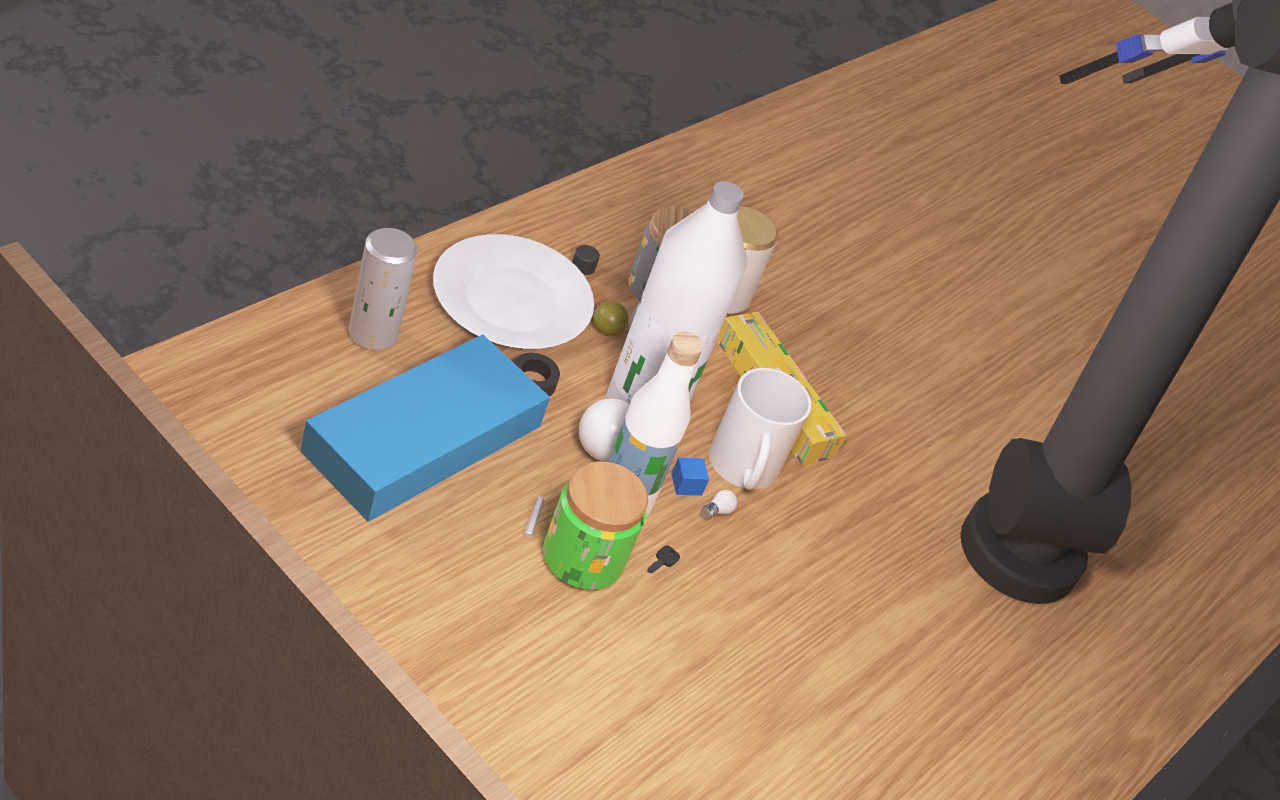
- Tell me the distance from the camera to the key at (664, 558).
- approx. 1.65m
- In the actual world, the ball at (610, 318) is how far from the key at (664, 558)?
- approx. 0.31m
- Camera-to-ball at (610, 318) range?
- approx. 1.83m
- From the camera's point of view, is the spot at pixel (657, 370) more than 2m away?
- no
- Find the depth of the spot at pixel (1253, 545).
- approx. 1.90m
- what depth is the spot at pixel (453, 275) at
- approx. 1.84m
